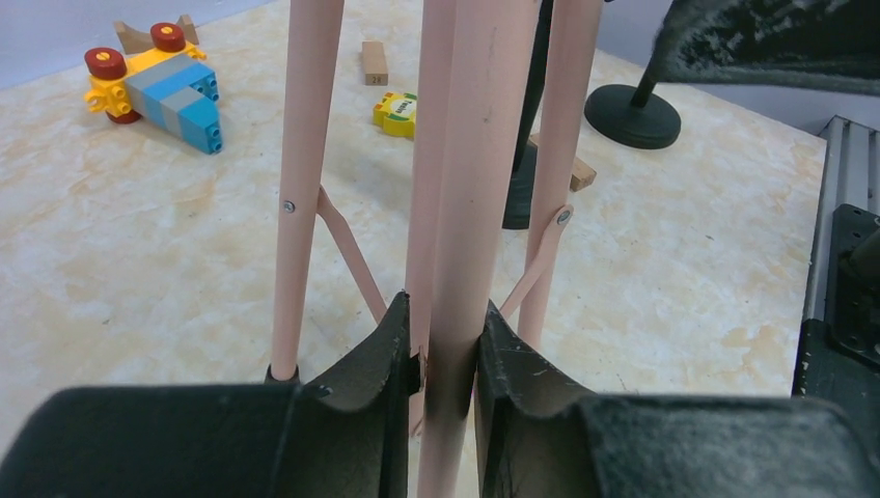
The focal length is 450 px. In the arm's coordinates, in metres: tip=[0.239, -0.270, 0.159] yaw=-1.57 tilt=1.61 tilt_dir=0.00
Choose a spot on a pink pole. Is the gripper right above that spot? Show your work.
Pink pole: at (564, 101)
Where the gripper would land: (421, 454)
Error right in the image ≈ 0.031 m
Error up in the image ≈ 0.042 m
Image right, in the arm's axes = (cos(yaw), sin(yaw)) = (cos(-1.57), sin(-1.57)) = (0.001, -1.000)
Image up, in the arm's axes = (-sin(yaw), cos(yaw)) = (1.000, 0.001)
Move = error right × image right + error up × image up = 0.031 × (0.001, -1.000) + 0.042 × (1.000, 0.001) = (0.042, -0.031) m
Target = tip + move = (0.239, -0.270) + (0.042, -0.031) = (0.281, -0.301) m
Length of the move = √(0.042² + (-0.031)²) = 0.052 m
Lined up (within 0.02 m)? 0.052 ≥ 0.02, so no
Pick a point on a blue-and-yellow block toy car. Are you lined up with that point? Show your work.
Blue-and-yellow block toy car: at (157, 87)
Where the gripper would land: (421, 454)
Error right in the image ≈ -0.244 m
Error up in the image ≈ 0.279 m
Image right, in the arm's axes = (cos(yaw), sin(yaw)) = (cos(-1.57), sin(-1.57)) = (0.001, -1.000)
Image up, in the arm's axes = (-sin(yaw), cos(yaw)) = (1.000, 0.001)
Move = error right × image right + error up × image up = -0.244 × (0.001, -1.000) + 0.279 × (1.000, 0.001) = (0.279, 0.244) m
Target = tip + move = (0.239, -0.270) + (0.279, 0.244) = (0.518, -0.026) m
Length of the move = √(0.279² + 0.244²) = 0.371 m
Lined up (within 0.02 m)? 0.371 ≥ 0.02, so no
